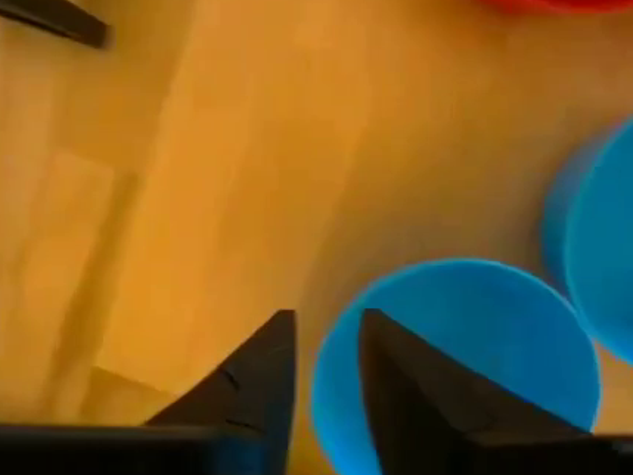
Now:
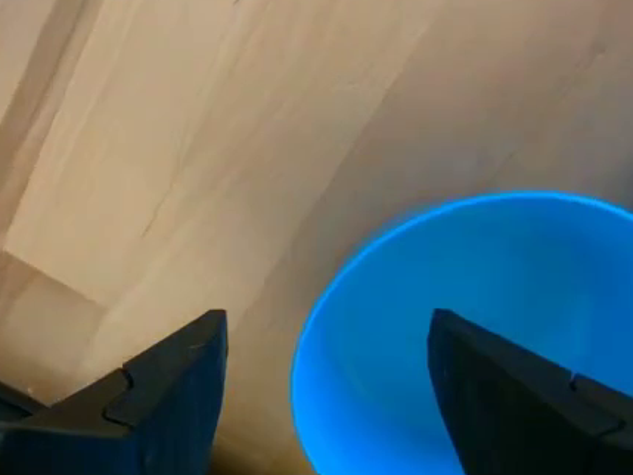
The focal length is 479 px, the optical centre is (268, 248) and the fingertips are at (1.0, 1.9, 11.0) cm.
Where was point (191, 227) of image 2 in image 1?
[223, 322]
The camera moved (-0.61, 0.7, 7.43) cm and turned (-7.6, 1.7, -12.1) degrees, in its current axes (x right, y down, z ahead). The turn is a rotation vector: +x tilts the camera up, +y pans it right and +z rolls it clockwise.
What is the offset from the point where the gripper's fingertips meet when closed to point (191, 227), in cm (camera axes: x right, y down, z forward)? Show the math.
Match in image 1: (223, 322)
Lens distortion: small
With the camera's turn undone = (223, 322) rotated by (7.6, -1.7, 12.1) degrees = (201, 246)
Disparity in y = 246 - 227 = 19 px
Pixels from centre = 246 - 248 = -2 px
Depth = (focal length * move down - pixels from centre * move ahead) / disparity = (479 * 0.7 - (-2) * 7.43) / 19 = (335.3 - (-14.86)) / 19 = 350.16 / 19 = 18.4 cm
Right of the camera = (x - centre x) * depth / focal length = (191 - 268) * 18.4 / 479 = -3.0 cm
Down from the camera = (y - centre y) * depth / focal length = (227 - 248) * 18.4 / 479 = -0.8 cm
Offset = (right, down, depth) - fingertips = (-3.0, -0.8, 18.4) - (1.0, 1.9, 11.0) = (-4.0, -2.7, 7.4) cm
Between the fingers? no
